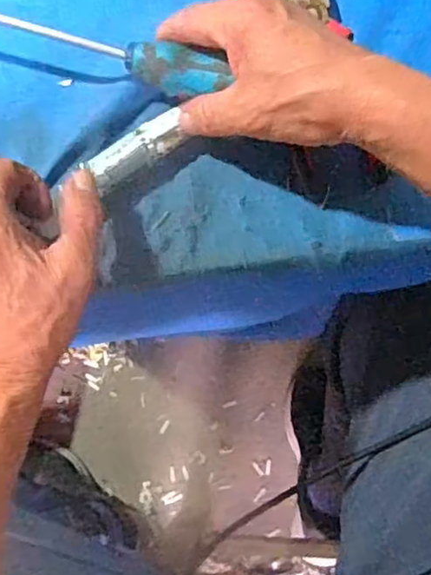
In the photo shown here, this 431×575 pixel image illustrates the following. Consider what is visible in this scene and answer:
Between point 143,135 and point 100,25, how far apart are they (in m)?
0.10

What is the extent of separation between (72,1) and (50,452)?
69.1cm

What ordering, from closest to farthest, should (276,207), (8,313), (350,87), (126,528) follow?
(350,87) < (8,313) < (276,207) < (126,528)

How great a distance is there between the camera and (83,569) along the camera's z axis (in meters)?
0.48

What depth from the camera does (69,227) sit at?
1.126 feet

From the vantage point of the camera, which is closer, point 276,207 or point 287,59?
point 287,59

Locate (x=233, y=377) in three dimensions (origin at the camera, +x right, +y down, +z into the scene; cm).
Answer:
(3.1, 13.4, 98.5)

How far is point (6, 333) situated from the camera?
0.34 meters

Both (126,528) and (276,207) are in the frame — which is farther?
(126,528)

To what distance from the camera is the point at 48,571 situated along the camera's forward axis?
47.6 cm

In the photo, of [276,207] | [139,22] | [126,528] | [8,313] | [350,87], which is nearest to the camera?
[350,87]

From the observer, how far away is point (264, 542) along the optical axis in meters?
0.94

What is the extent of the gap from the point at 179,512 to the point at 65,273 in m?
0.71

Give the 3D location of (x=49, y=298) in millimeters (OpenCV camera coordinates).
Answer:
(-82, 5, 335)

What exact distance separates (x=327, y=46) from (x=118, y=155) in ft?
0.45

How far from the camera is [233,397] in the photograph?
38.62 inches

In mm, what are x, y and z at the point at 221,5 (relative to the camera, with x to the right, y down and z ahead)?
(4, -146, 324)

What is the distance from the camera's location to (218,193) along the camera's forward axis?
0.39 metres

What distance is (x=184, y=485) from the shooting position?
972 millimetres

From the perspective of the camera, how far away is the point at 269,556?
936mm

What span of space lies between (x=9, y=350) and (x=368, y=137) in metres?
0.21

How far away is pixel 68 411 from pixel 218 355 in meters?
0.24
